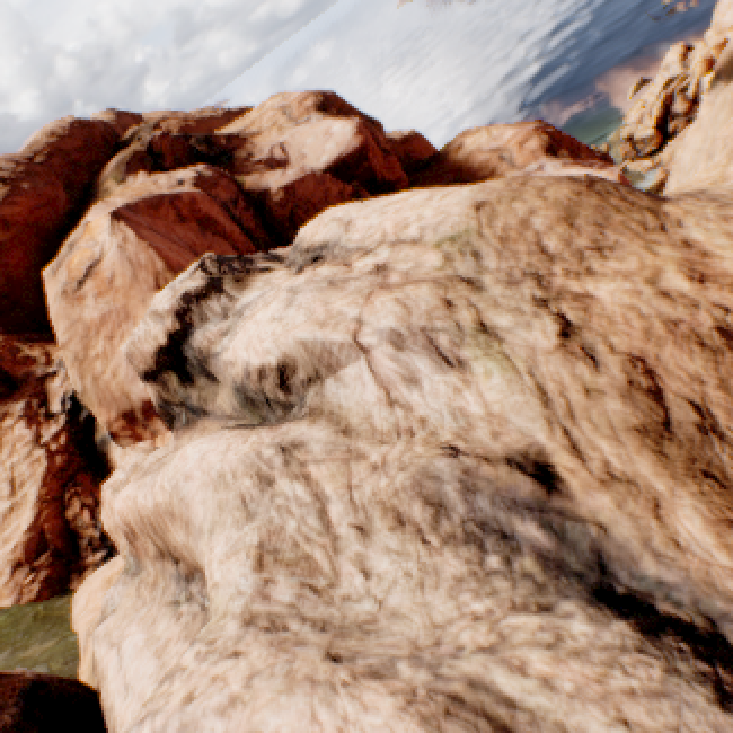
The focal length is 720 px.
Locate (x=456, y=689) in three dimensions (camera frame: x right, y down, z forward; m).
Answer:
(0.25, 0.92, 2.06)

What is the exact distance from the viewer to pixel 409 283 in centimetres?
354

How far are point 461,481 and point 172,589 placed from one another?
234 cm

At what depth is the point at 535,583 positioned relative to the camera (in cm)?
247

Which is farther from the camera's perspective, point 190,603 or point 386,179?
point 386,179

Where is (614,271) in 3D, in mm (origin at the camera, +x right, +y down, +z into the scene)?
(943, -359, 3079)

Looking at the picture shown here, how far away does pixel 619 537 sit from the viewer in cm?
243

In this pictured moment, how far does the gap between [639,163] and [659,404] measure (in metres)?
73.2

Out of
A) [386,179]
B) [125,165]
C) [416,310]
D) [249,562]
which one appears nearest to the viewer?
[249,562]

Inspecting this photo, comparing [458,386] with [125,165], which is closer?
[458,386]

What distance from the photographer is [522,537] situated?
2.54 metres

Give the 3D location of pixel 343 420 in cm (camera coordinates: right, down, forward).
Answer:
(-12, 26, 334)

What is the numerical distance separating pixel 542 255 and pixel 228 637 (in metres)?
2.05

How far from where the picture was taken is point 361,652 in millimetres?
2333

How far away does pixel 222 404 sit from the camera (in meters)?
4.78

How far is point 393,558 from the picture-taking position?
282 cm

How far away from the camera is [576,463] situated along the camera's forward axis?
2677 mm

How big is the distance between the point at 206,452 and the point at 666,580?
2236mm

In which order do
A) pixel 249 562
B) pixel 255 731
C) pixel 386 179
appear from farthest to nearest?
pixel 386 179 > pixel 249 562 > pixel 255 731

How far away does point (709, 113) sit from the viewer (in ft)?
17.2

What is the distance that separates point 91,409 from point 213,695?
3251 centimetres

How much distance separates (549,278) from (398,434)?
89 centimetres

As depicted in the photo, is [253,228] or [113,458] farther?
[253,228]
